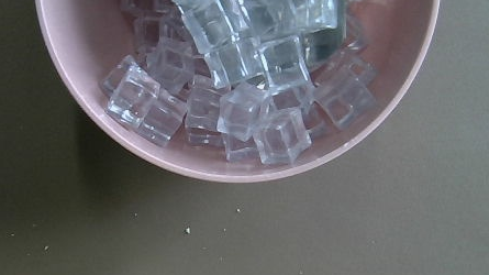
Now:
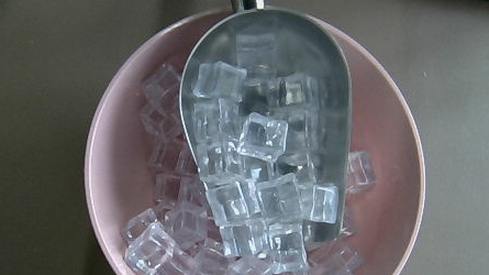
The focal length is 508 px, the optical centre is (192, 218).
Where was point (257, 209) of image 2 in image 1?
[243, 24]
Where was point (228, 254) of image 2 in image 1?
[218, 85]
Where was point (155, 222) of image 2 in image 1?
[134, 66]
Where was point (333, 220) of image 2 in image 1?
[334, 25]
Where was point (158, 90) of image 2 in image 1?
out of view
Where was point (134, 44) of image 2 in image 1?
out of view
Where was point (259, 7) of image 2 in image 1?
out of view
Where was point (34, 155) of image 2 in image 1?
out of view
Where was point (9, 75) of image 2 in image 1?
out of view
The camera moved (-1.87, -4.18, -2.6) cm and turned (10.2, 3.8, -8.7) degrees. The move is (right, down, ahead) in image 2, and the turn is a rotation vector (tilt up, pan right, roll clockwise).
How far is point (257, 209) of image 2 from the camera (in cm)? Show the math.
Same point in image 1: (243, 24)
Lens distortion: small
With the camera's turn undone = (243, 24) rotated by (-10.2, -3.8, 8.7) degrees = (228, 129)
Parallax in y = 129 - 209 = -80 px
Pixels from centre = 129 - 218 = -89 px
Depth = (focal length × move down - pixels from centre × move ahead) / parallax = (508 × (-4.18) - (-89) × (-2.6)) / (-80) = (-2123.44 - 231.4) / (-80) = -2354.84 / (-80) = 29.4 cm
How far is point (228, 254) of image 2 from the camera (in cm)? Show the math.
Same point in image 1: (218, 85)
Lens distortion: small
With the camera's turn undone = (218, 85) rotated by (-10.2, -3.8, 8.7) degrees = (197, 181)
Parallax in y = 181 - 254 = -73 px
Pixels from centre = 181 - 218 = -37 px
Depth = (focal length × move down - pixels from centre × move ahead) / parallax = (508 × (-4.18) - (-37) × (-2.6)) / (-73) = (-2123.44 - 96.2) / (-73) = -2219.64 / (-73) = 30.4 cm
